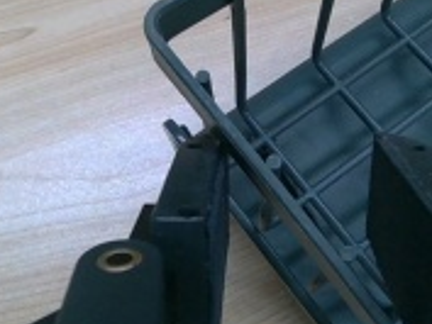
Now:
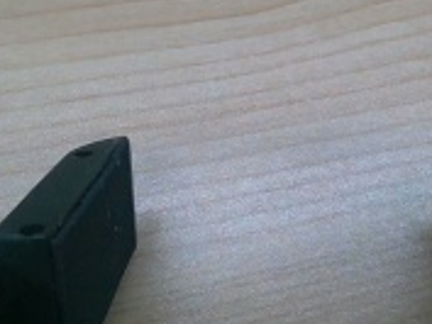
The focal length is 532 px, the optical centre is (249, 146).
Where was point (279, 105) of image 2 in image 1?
out of view
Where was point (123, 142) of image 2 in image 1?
on the gripper
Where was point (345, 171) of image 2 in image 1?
out of view
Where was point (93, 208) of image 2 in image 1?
on the gripper
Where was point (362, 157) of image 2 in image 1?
out of view
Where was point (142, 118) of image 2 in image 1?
out of view
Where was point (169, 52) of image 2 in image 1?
out of view
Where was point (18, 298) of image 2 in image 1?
on the gripper
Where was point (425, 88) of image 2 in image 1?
out of view
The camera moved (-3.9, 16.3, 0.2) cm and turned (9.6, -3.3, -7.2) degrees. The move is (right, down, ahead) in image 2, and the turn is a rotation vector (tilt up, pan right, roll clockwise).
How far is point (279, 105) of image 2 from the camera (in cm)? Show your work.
Match in image 1: out of view, so can't triangulate
Estimated depth ~ 12.5 cm
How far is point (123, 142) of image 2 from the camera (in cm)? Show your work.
Match in image 1: it moves with the camera, so can't triangulate
Estimated depth ~ 9.1 cm
